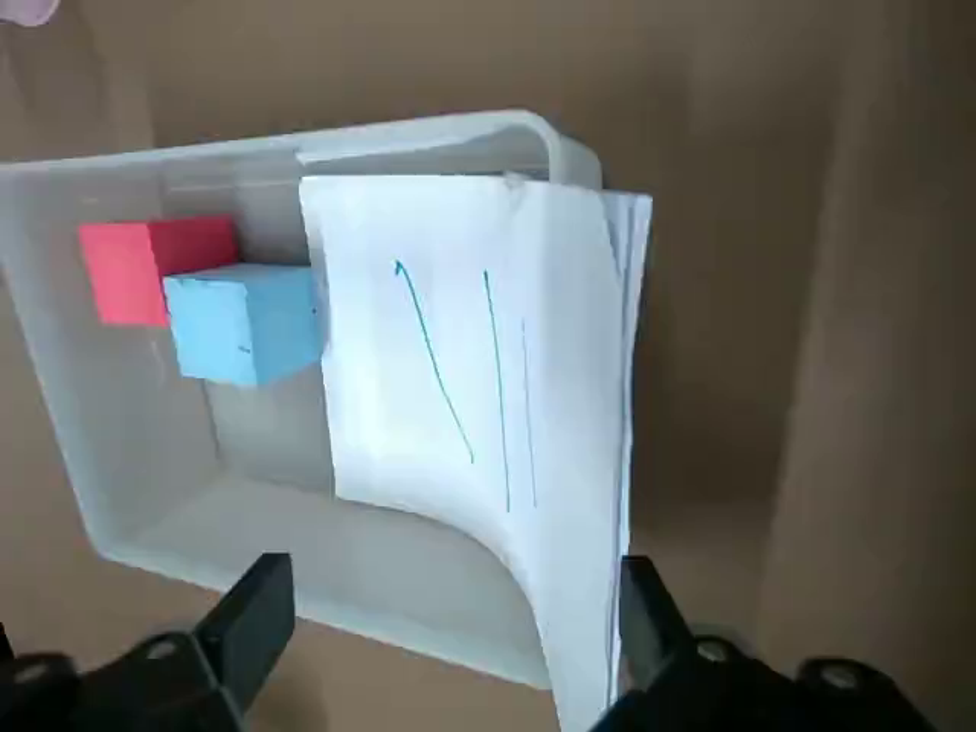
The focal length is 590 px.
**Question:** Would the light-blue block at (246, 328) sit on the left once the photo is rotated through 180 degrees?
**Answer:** no

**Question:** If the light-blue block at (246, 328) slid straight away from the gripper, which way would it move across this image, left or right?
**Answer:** left

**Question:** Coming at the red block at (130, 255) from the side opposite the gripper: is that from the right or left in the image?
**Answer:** left

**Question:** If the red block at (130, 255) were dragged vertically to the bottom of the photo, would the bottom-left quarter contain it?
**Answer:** yes

